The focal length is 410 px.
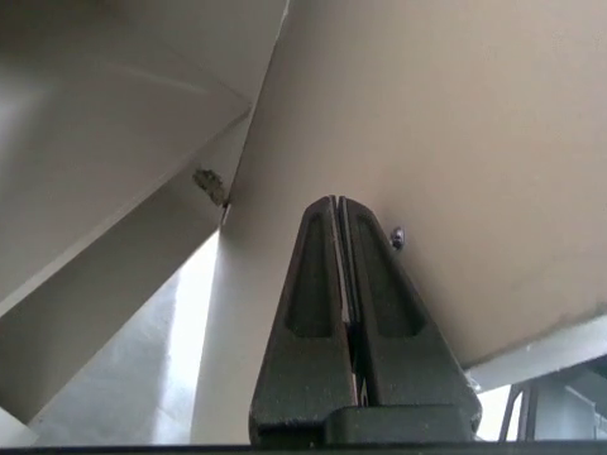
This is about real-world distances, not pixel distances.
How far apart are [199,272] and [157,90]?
1.316 ft

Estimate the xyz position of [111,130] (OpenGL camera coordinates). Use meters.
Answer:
(-0.177, 0.090, -0.383)

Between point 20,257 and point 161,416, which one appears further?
point 161,416

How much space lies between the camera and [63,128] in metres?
0.365

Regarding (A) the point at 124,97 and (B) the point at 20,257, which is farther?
(A) the point at 124,97

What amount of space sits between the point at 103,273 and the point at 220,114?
10.95 inches

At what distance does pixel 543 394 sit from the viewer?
0.411m

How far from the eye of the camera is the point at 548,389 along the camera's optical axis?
41.4 centimetres

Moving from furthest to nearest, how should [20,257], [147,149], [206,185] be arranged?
[206,185] → [147,149] → [20,257]

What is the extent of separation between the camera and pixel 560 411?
0.405m

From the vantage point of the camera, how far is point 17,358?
469 millimetres

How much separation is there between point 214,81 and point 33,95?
7.10 inches

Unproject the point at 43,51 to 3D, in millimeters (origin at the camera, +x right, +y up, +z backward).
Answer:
(-253, 171, -401)

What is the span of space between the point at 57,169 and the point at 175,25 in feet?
0.681

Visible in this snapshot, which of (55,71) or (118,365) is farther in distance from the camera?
(118,365)

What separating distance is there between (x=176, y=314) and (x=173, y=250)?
6.24 inches

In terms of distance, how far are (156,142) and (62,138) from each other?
7.8 cm

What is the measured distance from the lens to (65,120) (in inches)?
14.53

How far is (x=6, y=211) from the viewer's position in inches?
12.18

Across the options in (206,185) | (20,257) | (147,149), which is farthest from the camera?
(206,185)

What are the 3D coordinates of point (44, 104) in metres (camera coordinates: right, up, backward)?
(-0.232, 0.110, -0.370)

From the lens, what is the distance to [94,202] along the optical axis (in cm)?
34.0

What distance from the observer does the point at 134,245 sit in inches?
23.29
